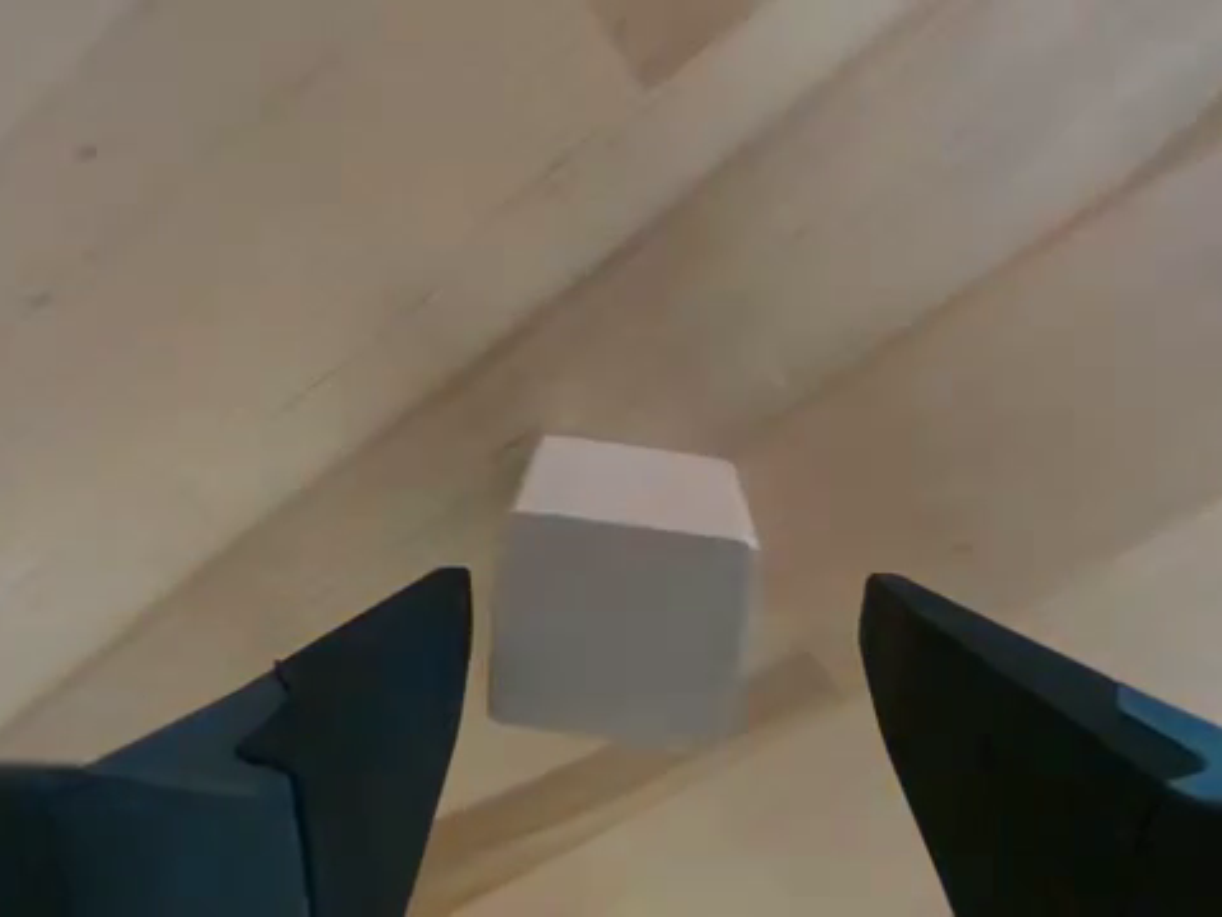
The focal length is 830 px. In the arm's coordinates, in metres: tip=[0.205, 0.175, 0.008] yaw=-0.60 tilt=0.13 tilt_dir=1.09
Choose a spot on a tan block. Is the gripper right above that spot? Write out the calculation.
Tan block: pixel (617, 587)
Going straight down, the gripper lands at: (669, 609)
Error right in the image ≈ -0.007 m
Error up in the image ≈ 0.009 m
Image right, in the arm's axes = (cos(yaw), sin(yaw)) = (cos(-0.60), sin(-0.60)) = (0.825, -0.565)
Image up, in the arm's axes = (-sin(yaw), cos(yaw)) = (0.565, 0.825)
Move = error right · image right + error up · image up = -0.007 · (0.825, -0.565) + 0.009 · (0.565, 0.825) = (-0.001, 0.011) m
Target = tip + move = (0.205, 0.175) + (-0.001, 0.011) = (0.204, 0.186) m
Distance to move = √((-0.001)² + 0.011²) = 0.011 m
Lined up (within 0.02 m)? 0.011 < 0.02, so yes
